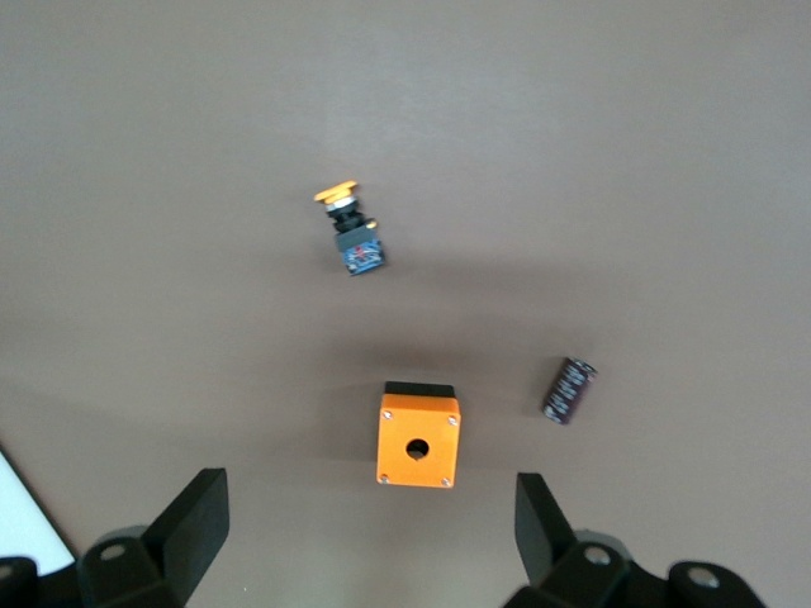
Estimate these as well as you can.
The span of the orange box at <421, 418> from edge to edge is 7.2 cm.
